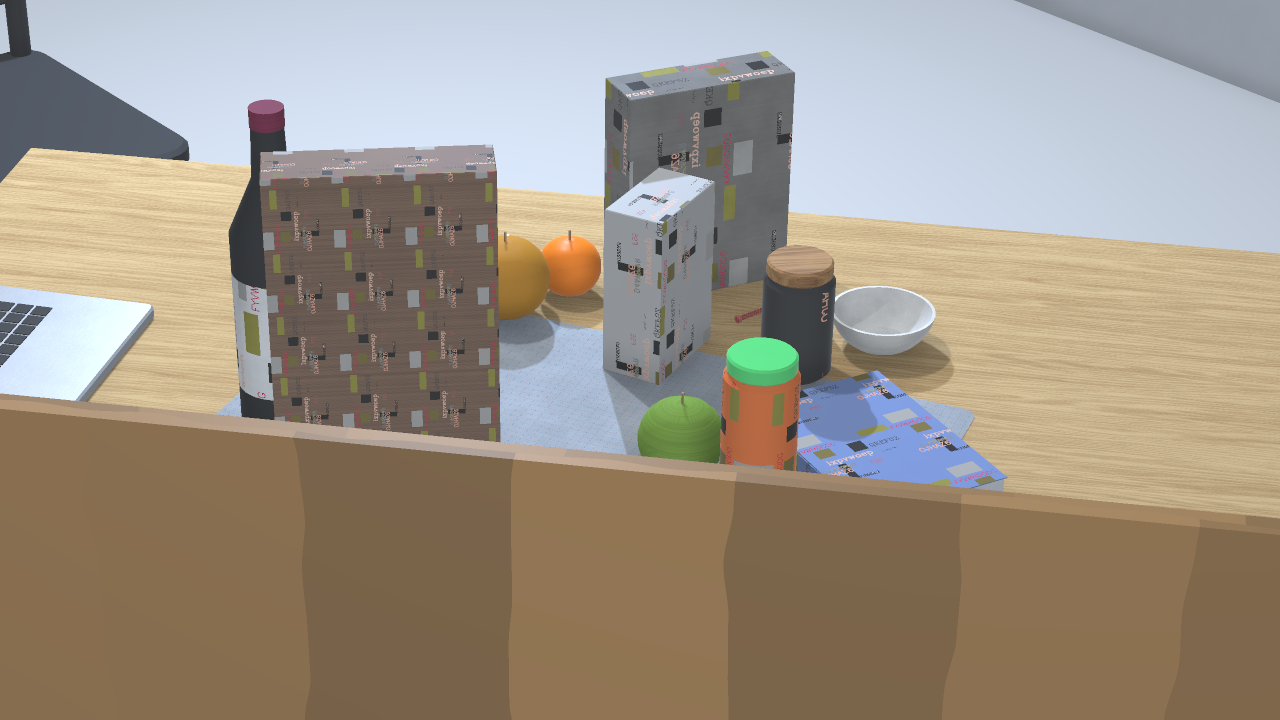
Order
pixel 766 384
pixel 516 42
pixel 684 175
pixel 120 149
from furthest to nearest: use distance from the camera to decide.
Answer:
pixel 516 42 > pixel 120 149 > pixel 684 175 > pixel 766 384

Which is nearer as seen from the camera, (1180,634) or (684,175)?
(1180,634)

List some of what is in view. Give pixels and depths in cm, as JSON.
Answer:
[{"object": "box", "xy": [384, 288], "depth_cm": 206.5}]

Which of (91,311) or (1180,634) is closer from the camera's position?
(1180,634)

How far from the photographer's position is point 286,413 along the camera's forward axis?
211.2 cm

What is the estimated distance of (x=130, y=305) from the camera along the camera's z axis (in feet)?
7.96

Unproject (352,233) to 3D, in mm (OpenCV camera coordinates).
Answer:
(-229, -101, 2037)

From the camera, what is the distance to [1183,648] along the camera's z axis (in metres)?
1.72

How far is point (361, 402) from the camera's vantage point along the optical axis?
2.12 meters

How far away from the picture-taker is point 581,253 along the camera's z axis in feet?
8.04

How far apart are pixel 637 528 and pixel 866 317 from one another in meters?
0.74

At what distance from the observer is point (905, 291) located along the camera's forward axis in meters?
2.42

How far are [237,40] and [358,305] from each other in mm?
2715

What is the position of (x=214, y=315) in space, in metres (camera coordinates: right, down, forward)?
(-0.406, -0.042, 2.436)

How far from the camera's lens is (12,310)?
2.41 metres

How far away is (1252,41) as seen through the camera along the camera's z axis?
177.68 inches

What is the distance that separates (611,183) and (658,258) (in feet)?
0.62
